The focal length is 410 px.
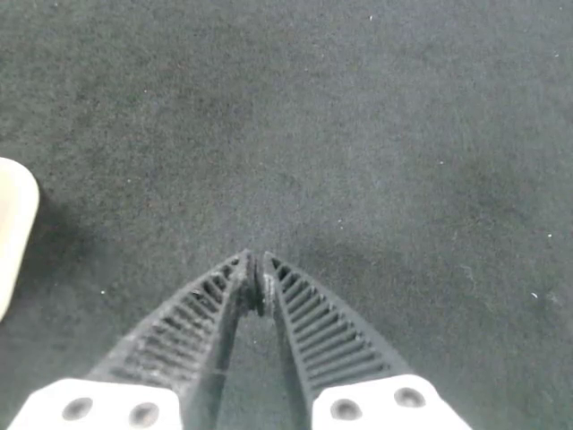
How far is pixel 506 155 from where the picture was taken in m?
0.19

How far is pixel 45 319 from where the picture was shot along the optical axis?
0.484 ft

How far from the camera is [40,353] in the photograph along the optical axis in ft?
0.47

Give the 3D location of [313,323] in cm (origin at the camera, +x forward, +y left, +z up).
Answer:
(10.1, -0.8, -2.9)

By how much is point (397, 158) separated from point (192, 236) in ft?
0.31

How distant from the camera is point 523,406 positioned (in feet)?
0.50

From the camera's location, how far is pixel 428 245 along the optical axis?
0.557 ft

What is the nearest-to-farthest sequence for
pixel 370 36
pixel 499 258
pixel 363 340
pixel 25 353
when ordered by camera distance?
1. pixel 363 340
2. pixel 25 353
3. pixel 499 258
4. pixel 370 36

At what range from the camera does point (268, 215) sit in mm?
167

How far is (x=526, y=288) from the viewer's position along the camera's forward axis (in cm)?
16.8

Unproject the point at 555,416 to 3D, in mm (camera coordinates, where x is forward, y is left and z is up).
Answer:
(153, -104, -79)

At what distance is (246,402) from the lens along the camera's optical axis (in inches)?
5.70

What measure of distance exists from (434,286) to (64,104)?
0.566 ft

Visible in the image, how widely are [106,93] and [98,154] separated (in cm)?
2.9

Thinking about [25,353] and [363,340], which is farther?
[25,353]

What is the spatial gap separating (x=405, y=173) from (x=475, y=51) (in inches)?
3.16

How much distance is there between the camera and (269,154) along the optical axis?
0.578 feet

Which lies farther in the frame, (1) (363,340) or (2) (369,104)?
(2) (369,104)

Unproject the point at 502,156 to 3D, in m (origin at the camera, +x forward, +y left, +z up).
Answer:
(0.187, -0.101, 0.023)

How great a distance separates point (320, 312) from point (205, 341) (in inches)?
1.15

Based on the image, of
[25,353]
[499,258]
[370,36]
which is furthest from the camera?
[370,36]

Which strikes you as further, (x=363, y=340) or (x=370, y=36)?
(x=370, y=36)
